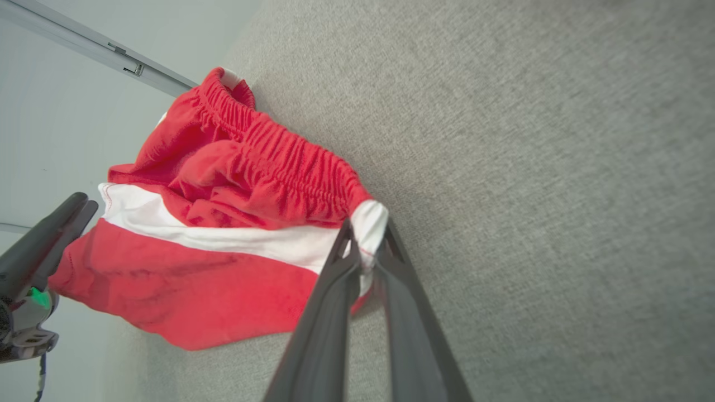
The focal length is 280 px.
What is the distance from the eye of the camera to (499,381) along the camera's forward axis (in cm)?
9.1

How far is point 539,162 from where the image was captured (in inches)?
3.38

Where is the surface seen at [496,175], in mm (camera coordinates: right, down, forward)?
(47, -8, 93)

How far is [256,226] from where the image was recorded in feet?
0.432

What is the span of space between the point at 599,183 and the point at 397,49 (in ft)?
0.312

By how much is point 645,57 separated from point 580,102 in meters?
0.019

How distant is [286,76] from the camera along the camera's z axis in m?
0.185

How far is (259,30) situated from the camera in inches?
9.92

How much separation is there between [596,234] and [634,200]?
0.013m

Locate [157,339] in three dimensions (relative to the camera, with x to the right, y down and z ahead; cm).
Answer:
(-18.6, 13.1, 25.3)

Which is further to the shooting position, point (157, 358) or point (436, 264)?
point (157, 358)

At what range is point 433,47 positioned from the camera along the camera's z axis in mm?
114

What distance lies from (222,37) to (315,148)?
68.5 centimetres

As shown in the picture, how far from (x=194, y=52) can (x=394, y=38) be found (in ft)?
2.313

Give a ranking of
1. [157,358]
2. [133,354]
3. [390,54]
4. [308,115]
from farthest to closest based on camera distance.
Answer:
[133,354]
[157,358]
[308,115]
[390,54]

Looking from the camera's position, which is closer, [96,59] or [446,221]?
[446,221]

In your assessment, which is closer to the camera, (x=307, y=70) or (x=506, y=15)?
(x=506, y=15)

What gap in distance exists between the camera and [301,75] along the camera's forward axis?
0.565 feet

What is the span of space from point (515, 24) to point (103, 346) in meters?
0.618

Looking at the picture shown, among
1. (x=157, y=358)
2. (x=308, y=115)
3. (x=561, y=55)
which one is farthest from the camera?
(x=157, y=358)

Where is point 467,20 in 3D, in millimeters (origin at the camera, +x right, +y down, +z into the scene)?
(43, -70, 107)

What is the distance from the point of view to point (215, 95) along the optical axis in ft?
0.535

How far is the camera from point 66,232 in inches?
7.62
